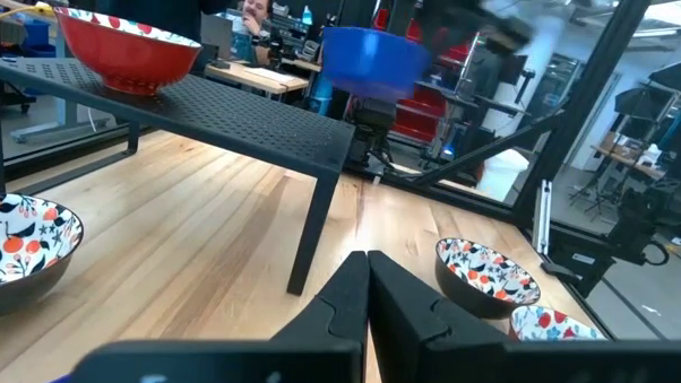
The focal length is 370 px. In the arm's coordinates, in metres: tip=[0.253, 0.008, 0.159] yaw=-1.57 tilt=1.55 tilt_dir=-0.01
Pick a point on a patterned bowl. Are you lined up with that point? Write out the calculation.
Patterned bowl: at (27, 232)
Where the gripper would land, going straight down: below the image
Gap right in the image ≈ -0.221 m
Gap up in the image ≈ 0.162 m
Image right, in the arm's axes = (cos(yaw), sin(yaw)) = (cos(-1.57), sin(-1.57)) = (0.001, -1.000)
Image up, in the arm's axes = (-sin(yaw), cos(yaw)) = (1.000, 0.001)
Move = gap right × image right + gap up × image up = -0.221 × (0.001, -1.000) + 0.162 × (1.000, 0.001) = (0.162, 0.221) m
Goal = tip + move = (0.253, 0.008) + (0.162, 0.221) = (0.415, 0.229) m
Distance to move = √(0.162² + 0.221²) = 0.274 m
Lined up (within 0.02 m)? 0.274 ≥ 0.02, so no
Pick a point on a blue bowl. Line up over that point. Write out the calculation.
Blue bowl: at (376, 62)
Where the gripper would land, going straight down: below the image
Gap right in the image ≈ 0.012 m
Gap up in the image ≈ 0.310 m
Image right, in the arm's axes = (cos(yaw), sin(yaw)) = (cos(-1.57), sin(-1.57)) = (0.001, -1.000)
Image up, in the arm's axes = (-sin(yaw), cos(yaw)) = (1.000, 0.001)
Move = gap right × image right + gap up × image up = 0.012 × (0.001, -1.000) + 0.310 × (1.000, 0.001) = (0.310, -0.012) m
Goal = tip + move = (0.253, 0.008) + (0.310, -0.012) = (0.563, -0.004) m
Distance to move = √(0.310² + (-0.012)²) = 0.310 m
Lined up before moving (within 0.02 m)? 0.310 ≥ 0.02, so no
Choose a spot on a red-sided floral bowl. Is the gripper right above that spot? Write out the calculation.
Red-sided floral bowl: at (140, 57)
Where the gripper would land, going straight down: below the image
Gap right in the image ≈ -0.187 m
Gap up in the image ≈ 0.238 m
Image right, in the arm's axes = (cos(yaw), sin(yaw)) = (cos(-1.57), sin(-1.57)) = (0.001, -1.000)
Image up, in the arm's axes = (-sin(yaw), cos(yaw)) = (1.000, 0.001)
Move = gap right × image right + gap up × image up = -0.187 × (0.001, -1.000) + 0.238 × (1.000, 0.001) = (0.238, 0.187) m
Goal = tip + move = (0.253, 0.008) + (0.238, 0.187) = (0.491, 0.195) m
Distance to move = √(0.238² + 0.187²) = 0.303 m
Lined up (within 0.02 m)? 0.303 ≥ 0.02, so no
